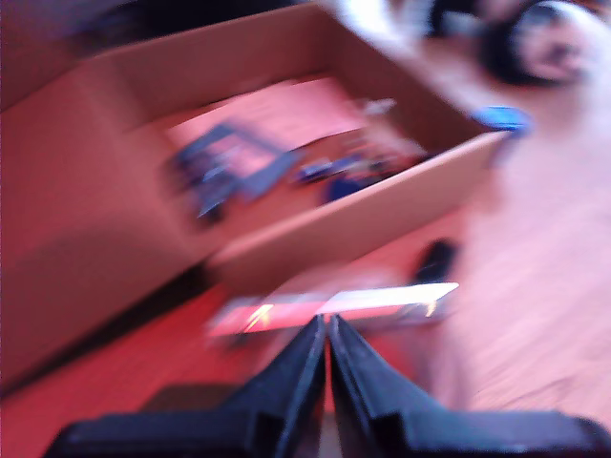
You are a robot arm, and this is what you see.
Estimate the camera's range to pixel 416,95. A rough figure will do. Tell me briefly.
Somewhere near 0.33 meters.
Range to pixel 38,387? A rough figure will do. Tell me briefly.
Depth: 0.23 meters.
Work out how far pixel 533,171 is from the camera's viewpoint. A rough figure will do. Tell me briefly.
Approximately 0.36 meters.
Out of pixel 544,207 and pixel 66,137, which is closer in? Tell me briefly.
pixel 66,137
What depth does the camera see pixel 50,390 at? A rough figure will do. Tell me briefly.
Somewhere near 0.23 meters.
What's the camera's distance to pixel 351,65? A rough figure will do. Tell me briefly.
The depth is 0.38 meters.
